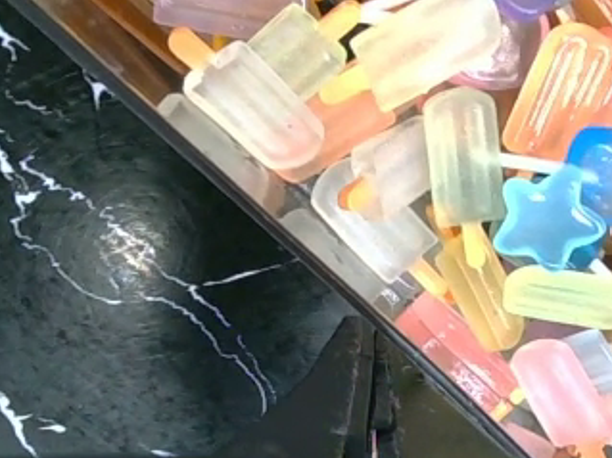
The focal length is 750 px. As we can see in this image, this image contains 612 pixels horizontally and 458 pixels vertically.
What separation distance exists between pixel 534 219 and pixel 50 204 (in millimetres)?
100

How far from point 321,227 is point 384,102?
0.027 meters

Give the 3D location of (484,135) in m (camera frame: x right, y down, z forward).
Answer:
(0.033, -0.017, 0.136)

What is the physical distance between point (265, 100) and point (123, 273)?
0.198ft

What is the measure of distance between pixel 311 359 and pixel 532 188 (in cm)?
7.0

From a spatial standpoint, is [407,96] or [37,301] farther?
[37,301]

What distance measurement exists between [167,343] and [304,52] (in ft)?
0.259

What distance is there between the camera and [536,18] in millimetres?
133

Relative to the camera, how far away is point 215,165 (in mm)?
131

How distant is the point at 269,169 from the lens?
0.136m

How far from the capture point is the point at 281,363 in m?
0.178

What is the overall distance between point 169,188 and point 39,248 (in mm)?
30

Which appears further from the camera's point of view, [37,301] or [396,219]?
[37,301]

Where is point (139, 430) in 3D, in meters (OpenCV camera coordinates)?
(-0.039, 0.047, 0.180)

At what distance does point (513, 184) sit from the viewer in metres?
0.138

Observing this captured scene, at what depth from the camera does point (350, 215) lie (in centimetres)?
14.1

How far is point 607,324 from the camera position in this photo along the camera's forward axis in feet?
0.474

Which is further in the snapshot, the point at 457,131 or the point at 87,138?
the point at 87,138

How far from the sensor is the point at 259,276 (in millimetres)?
172

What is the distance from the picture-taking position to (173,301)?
0.564 feet

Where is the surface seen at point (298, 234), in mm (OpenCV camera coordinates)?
(-1, 1, 136)
